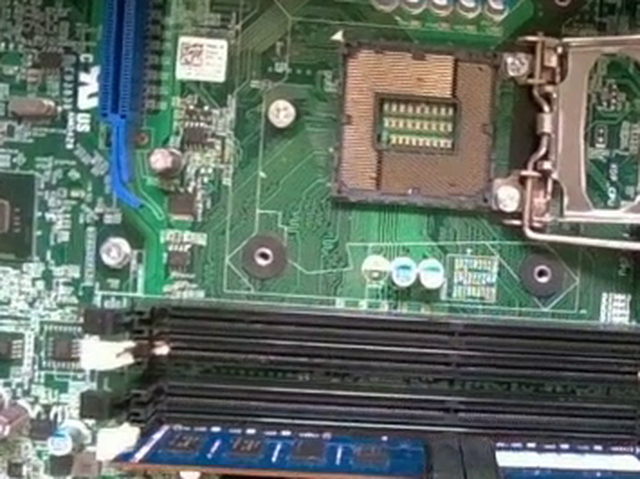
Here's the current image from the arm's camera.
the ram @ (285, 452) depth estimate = 18.1cm
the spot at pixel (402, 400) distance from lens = 18.6cm
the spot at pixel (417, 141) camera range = 18.9cm
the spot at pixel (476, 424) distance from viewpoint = 18.3cm
